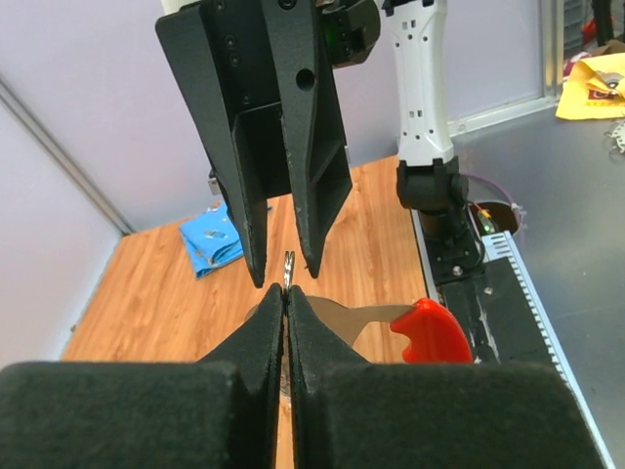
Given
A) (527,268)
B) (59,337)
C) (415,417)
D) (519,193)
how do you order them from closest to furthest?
(415,417) < (527,268) < (519,193) < (59,337)

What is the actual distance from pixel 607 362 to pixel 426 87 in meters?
0.365

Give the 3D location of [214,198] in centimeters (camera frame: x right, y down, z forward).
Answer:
(-24.3, -8.7, 102.5)

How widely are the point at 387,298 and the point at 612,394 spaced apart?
277mm

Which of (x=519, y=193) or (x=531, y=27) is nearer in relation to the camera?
(x=519, y=193)

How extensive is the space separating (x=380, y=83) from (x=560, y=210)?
0.398 metres

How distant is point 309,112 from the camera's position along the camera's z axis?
0.569ft

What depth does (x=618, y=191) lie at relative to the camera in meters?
0.611

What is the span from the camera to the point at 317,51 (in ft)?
0.587

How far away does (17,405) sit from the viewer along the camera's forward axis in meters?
0.030

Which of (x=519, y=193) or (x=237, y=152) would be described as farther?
(x=519, y=193)

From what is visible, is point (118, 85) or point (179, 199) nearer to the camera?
point (118, 85)

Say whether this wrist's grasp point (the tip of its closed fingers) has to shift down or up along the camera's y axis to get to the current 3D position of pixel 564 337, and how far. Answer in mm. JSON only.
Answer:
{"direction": "down", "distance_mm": 98}

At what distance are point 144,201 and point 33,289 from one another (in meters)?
0.329

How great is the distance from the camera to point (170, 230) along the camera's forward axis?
0.988 metres

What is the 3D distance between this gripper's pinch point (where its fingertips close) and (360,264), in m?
0.551

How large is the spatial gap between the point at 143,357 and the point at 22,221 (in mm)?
395

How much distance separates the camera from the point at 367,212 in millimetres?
777

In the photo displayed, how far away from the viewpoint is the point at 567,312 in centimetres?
51.4

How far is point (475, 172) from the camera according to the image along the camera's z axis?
746 millimetres

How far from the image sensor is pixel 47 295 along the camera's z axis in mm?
832

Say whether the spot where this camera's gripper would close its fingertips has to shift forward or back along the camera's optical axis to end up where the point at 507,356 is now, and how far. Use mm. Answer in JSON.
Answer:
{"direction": "forward", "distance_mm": 353}

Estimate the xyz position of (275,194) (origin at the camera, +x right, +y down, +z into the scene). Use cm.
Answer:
(-2.1, -2.2, 23.5)

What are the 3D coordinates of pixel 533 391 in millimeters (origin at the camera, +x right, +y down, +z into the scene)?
(17, 12, 33)

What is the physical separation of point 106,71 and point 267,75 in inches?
30.58

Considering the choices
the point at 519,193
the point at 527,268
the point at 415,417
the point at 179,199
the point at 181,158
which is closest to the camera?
the point at 415,417

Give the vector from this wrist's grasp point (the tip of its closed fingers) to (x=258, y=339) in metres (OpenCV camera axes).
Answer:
(-0.002, 0.003, -0.057)
